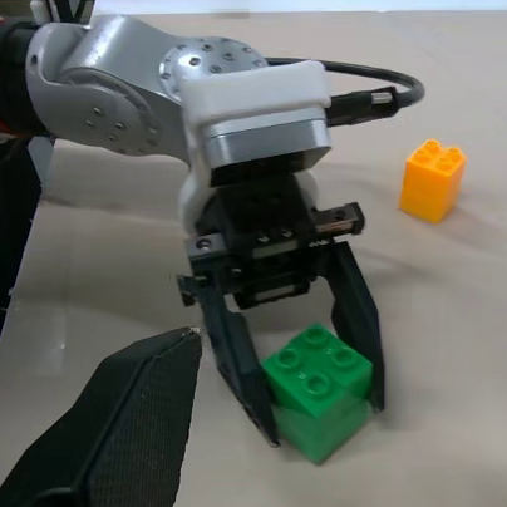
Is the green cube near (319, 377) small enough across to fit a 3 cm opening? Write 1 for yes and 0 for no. 0
